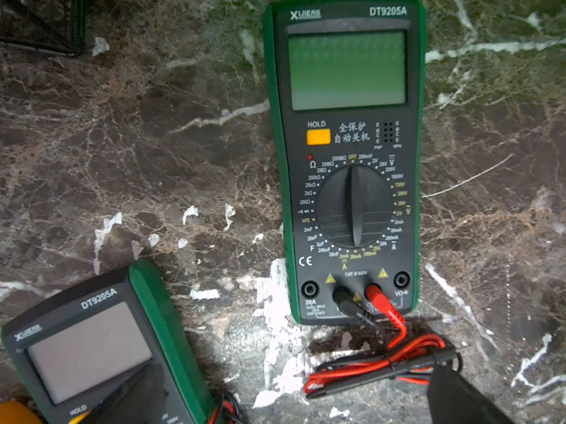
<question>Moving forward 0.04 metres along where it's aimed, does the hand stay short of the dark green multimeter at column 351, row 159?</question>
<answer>yep</answer>
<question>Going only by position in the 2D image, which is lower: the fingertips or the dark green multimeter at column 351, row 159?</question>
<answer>the fingertips</answer>
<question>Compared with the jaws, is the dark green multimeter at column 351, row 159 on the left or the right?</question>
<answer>right</answer>
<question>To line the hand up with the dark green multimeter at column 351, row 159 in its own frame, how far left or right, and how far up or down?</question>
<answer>0.031 metres right, 0.048 metres up</answer>
